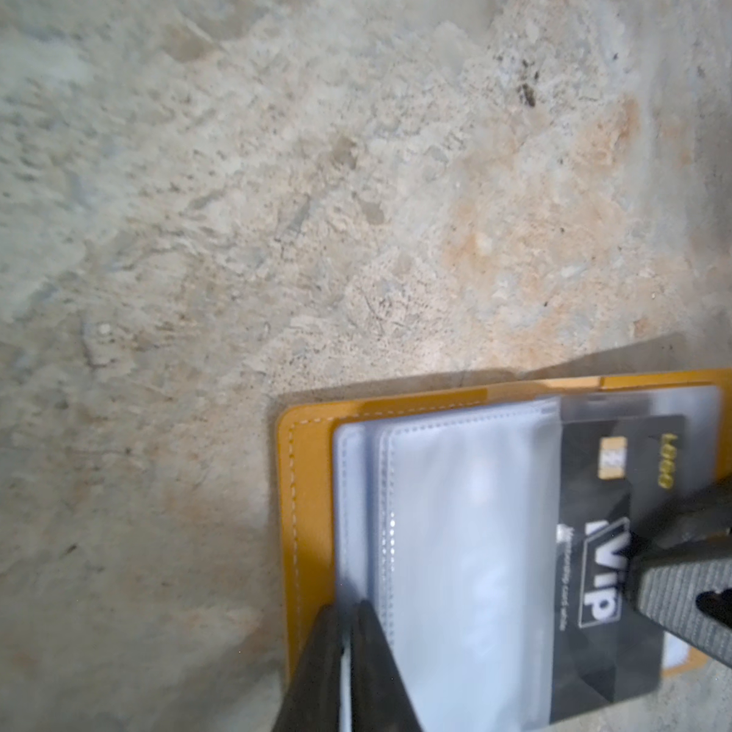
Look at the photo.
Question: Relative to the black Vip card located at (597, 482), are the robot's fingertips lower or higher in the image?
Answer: lower

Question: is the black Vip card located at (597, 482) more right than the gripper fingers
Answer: yes

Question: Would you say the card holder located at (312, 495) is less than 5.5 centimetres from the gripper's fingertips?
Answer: yes

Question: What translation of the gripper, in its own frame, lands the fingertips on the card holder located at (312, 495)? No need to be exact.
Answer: left 1 centimetre, then up 3 centimetres, then forward 1 centimetre

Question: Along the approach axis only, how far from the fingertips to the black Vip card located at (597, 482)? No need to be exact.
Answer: 3 centimetres

